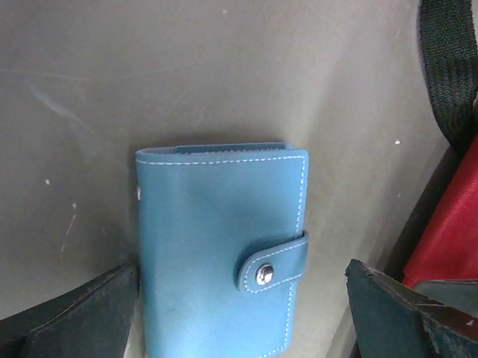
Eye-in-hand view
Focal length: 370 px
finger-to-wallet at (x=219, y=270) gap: 0.8 cm
